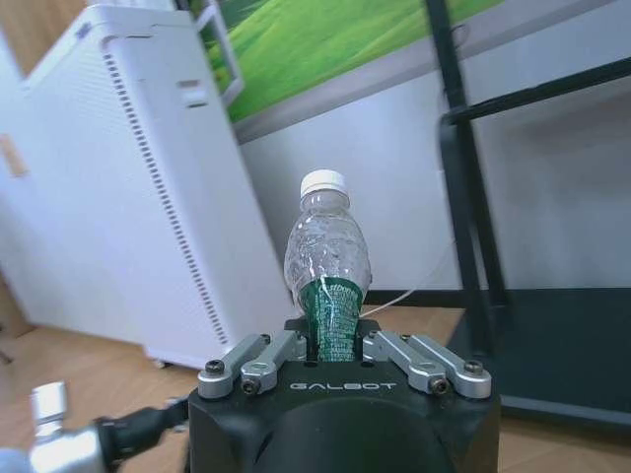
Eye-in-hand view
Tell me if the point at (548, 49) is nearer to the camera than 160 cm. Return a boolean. true
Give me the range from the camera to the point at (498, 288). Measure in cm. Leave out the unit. 95.5
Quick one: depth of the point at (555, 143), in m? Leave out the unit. 0.883
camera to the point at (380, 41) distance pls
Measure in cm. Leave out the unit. 102.7
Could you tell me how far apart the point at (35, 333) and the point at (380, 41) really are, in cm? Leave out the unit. 264.5
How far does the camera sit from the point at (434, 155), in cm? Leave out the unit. 105.2
